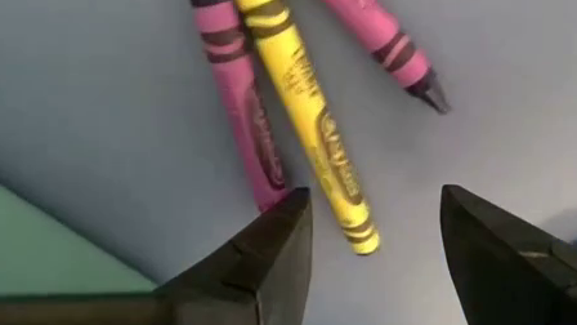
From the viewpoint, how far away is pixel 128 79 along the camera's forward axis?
3.74 inches

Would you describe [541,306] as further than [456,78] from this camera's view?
No

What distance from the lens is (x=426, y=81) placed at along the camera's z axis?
0.091 m

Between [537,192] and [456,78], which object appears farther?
[537,192]

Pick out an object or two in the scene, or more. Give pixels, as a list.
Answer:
- green tray (1, 237)

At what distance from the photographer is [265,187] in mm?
105

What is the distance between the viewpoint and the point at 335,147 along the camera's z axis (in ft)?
0.327

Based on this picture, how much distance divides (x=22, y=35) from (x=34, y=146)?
0.026m

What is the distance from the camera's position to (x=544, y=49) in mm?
95

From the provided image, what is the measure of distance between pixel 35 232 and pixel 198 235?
0.037 m

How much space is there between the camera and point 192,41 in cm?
9.1

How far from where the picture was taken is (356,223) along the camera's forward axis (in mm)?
111

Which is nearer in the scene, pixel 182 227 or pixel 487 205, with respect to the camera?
pixel 487 205

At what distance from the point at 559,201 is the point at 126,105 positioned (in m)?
0.124

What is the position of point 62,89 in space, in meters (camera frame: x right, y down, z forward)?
(-0.048, -0.016, 0.096)

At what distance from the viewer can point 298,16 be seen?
0.089 m

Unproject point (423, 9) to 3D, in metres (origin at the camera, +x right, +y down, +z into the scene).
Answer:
(0.030, -0.034, 0.089)

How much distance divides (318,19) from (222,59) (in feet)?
0.073
